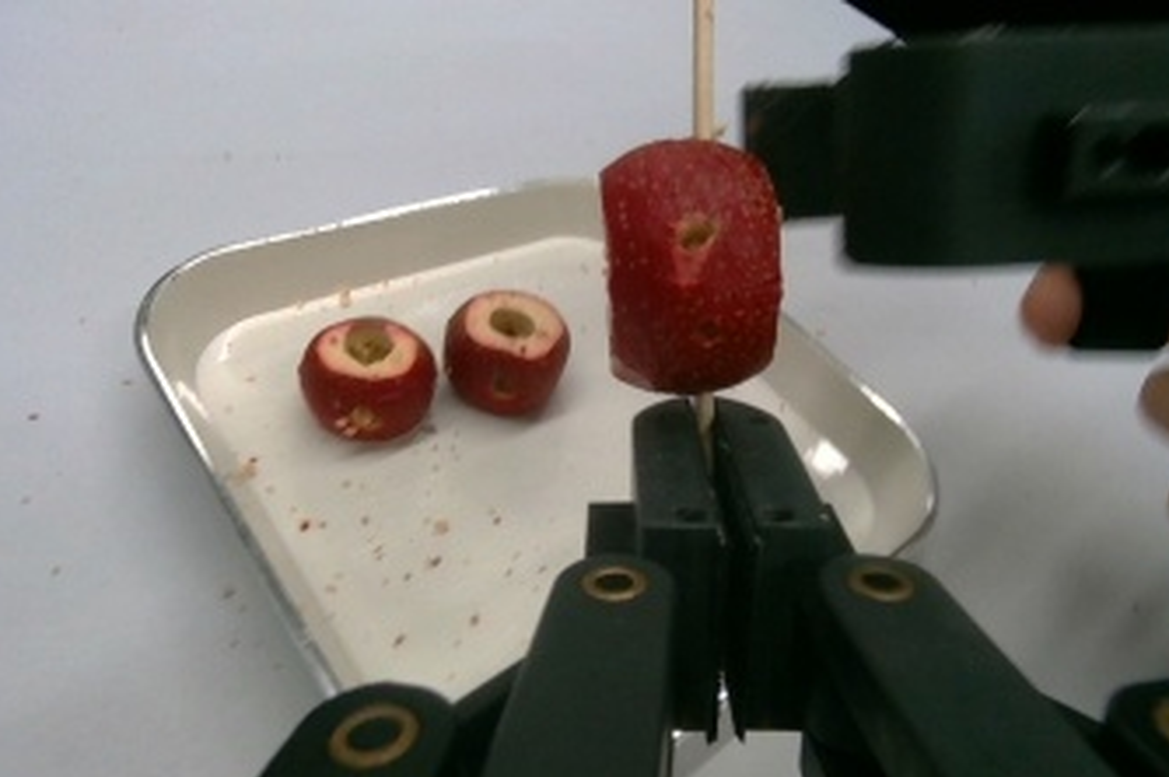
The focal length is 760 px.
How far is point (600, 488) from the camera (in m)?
0.18
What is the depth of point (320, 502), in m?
0.16
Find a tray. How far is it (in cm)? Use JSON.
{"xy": [414, 533], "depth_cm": 16.0}
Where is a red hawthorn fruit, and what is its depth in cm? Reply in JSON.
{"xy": [687, 201], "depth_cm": 8.0}
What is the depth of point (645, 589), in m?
0.07
